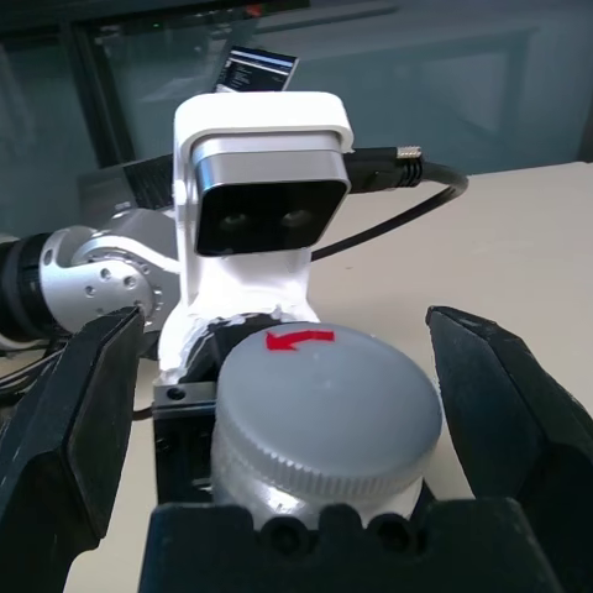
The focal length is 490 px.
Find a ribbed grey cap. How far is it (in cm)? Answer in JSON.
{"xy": [326, 410], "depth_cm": 10.1}
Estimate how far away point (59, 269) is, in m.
0.213
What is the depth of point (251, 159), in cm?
12.1
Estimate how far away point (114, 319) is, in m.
0.113
